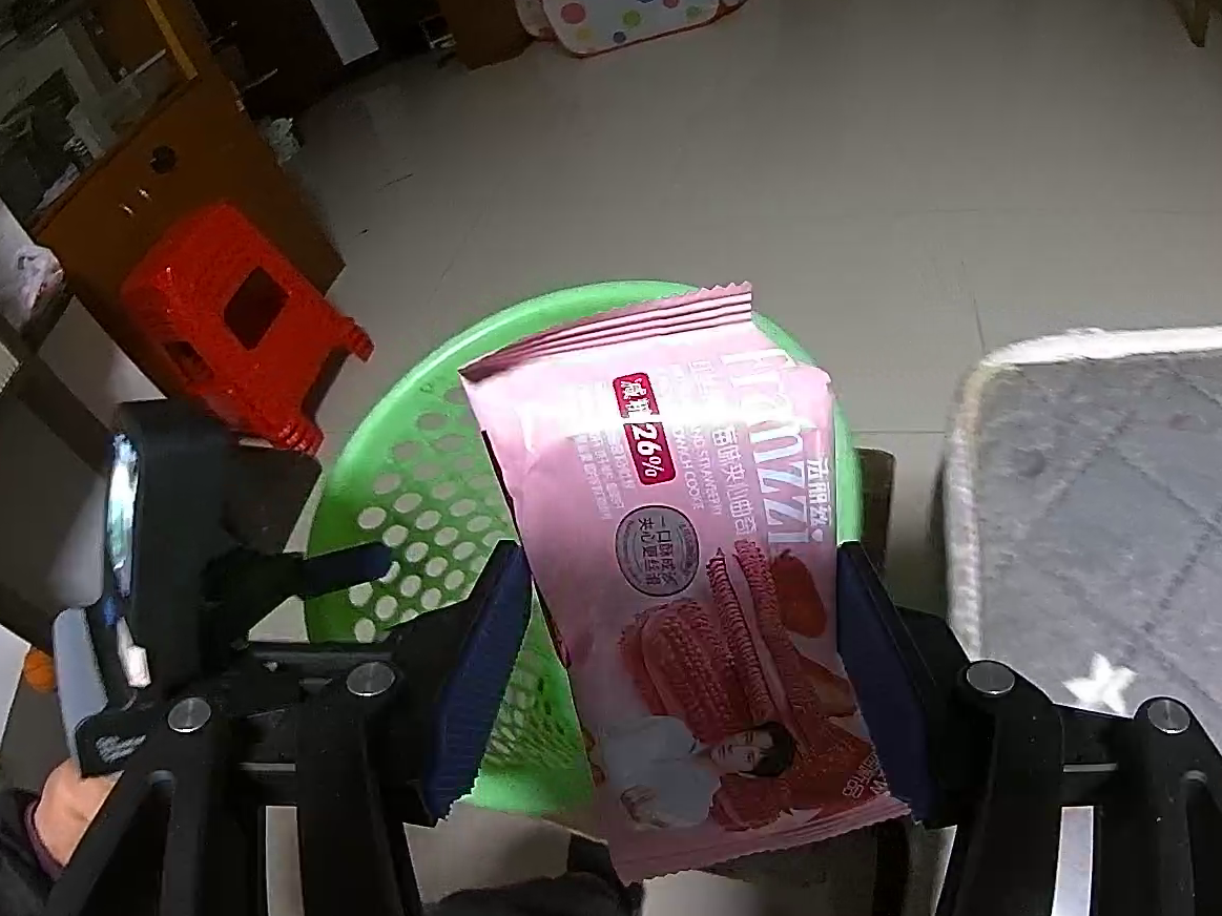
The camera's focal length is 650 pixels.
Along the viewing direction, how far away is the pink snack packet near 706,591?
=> approximately 11.9 centimeters
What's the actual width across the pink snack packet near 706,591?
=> approximately 6.0 centimeters
